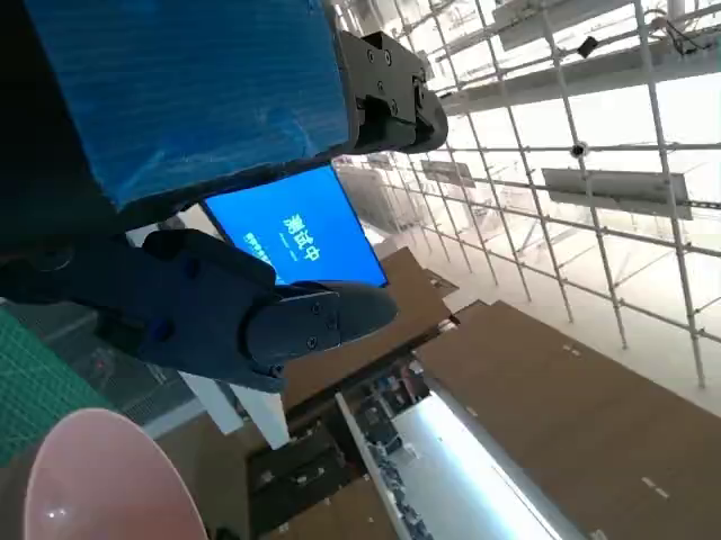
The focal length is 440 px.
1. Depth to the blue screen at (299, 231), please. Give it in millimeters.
approximately 1308 mm
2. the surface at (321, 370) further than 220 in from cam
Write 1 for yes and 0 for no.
0
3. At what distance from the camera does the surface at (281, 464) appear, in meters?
approximately 2.952 m
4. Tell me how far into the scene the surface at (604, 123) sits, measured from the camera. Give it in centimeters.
approximately 307.9 cm
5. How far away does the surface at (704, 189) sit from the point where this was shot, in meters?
approximately 2.703 m
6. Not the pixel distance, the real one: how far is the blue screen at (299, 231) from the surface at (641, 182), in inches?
approximately 110.8 in
